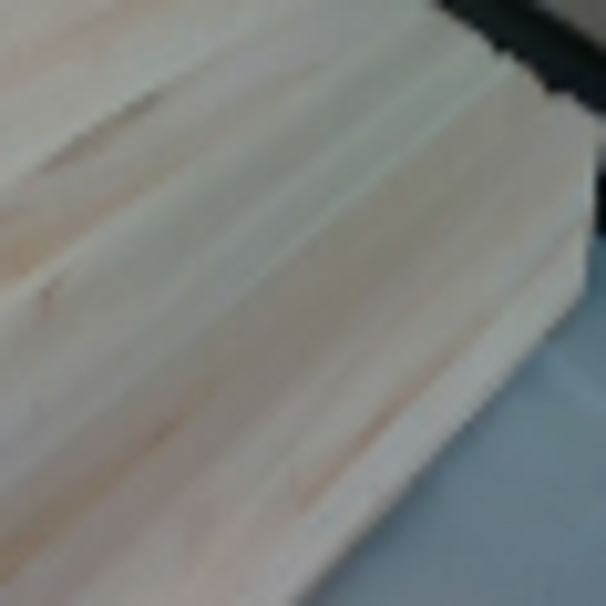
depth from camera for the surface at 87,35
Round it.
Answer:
The photo places the surface at 87,35 at a depth of 50 cm.
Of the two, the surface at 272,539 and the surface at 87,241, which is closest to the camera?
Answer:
For the surface at 272,539 versus the surface at 87,241, closer to the camera is the surface at 87,241.
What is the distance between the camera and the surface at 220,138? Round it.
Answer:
The distance from the camera to the surface at 220,138 is 57 cm.
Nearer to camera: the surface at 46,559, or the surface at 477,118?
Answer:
In this photo, of the surface at 46,559 and the surface at 477,118, the one closer to the camera is the surface at 46,559.
